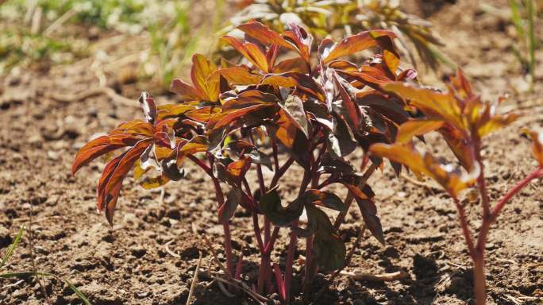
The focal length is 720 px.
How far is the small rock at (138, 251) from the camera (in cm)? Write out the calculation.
Edge pixels: (129, 251), (146, 251)
Actual size ~ 5.8 cm
Apparent size = 146 - 129 = 17 px
Distance from the camera = focal length * actual size / apparent size = 720 * 5.8 / 17 = 245.6 cm
